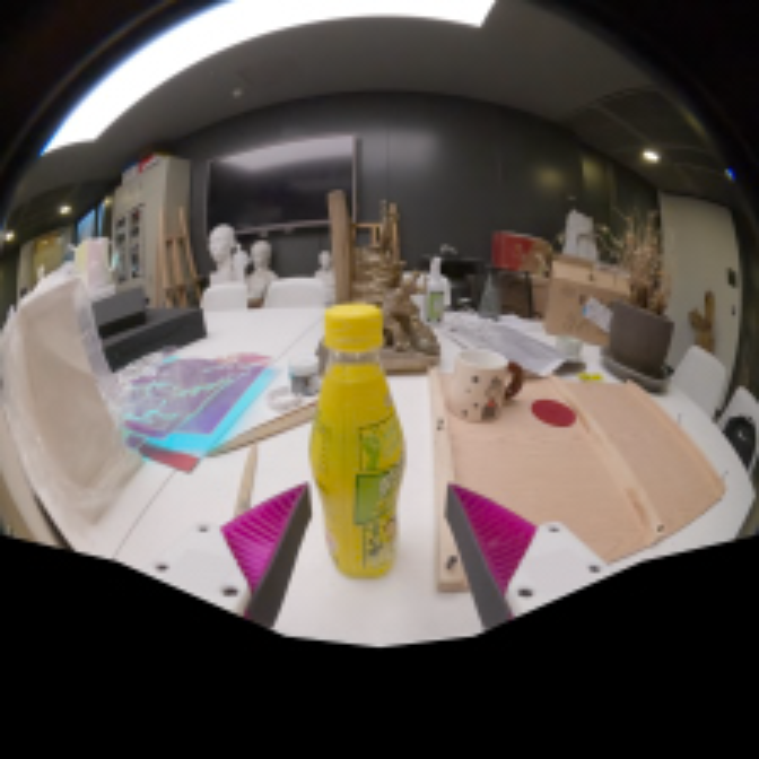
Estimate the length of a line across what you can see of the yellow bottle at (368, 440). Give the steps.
True size ≈ 5.1 cm
Edges: (313, 440), (401, 440)
Apparent size = 401 − 313 = 88 px
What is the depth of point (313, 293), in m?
1.581
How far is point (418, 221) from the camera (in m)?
2.285
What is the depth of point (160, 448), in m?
0.350
